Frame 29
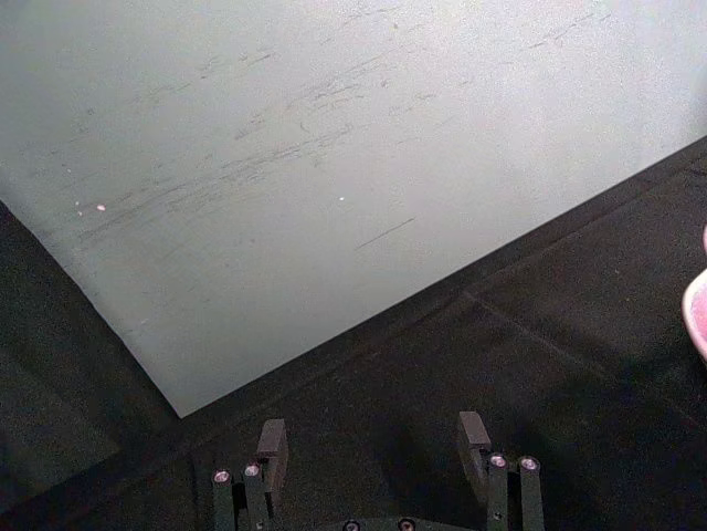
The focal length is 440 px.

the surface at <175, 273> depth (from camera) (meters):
0.67
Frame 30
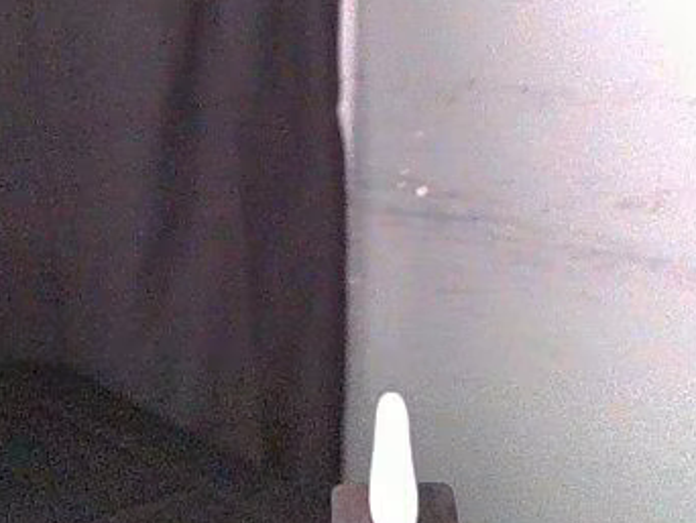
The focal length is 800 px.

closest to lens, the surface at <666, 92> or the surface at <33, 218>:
surface at <666, 92>
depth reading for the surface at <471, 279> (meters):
0.83
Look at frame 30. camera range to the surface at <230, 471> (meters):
0.62
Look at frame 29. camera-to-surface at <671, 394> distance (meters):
0.26
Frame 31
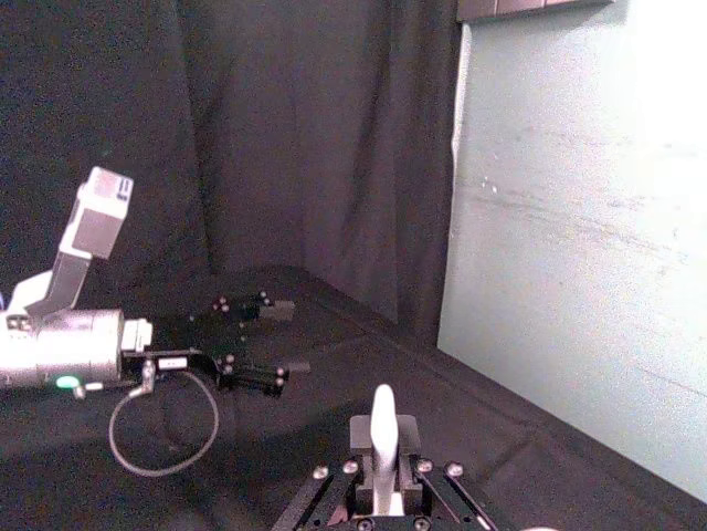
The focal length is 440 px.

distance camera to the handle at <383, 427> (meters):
0.14
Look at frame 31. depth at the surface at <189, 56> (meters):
0.70
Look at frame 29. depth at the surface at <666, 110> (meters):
0.90
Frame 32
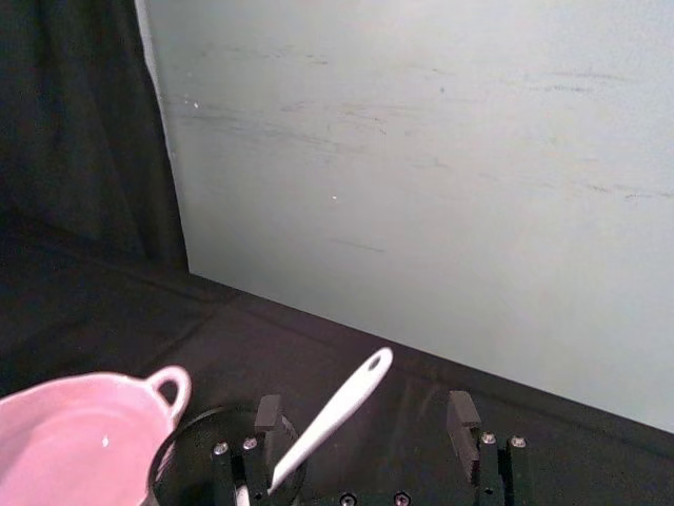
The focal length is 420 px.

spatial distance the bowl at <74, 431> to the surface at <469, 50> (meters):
0.66
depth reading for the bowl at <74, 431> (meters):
0.34
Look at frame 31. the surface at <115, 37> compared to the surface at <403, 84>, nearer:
surface at <115, 37>
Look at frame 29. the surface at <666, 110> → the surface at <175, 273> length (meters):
1.01
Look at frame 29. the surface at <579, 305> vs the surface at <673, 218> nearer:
surface at <579, 305>
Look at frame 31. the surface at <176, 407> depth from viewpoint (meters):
0.48
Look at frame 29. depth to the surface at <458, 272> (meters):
0.46
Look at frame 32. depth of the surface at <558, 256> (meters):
0.67
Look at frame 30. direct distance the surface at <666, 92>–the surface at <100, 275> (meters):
0.58
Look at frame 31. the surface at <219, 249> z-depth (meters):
0.85
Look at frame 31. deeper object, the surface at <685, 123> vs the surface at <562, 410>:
surface at <562, 410>
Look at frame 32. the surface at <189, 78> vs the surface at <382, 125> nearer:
surface at <382, 125>
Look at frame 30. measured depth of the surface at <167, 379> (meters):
0.90
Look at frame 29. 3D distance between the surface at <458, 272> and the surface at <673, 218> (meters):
0.21
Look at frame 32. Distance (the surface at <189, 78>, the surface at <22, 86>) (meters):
0.29
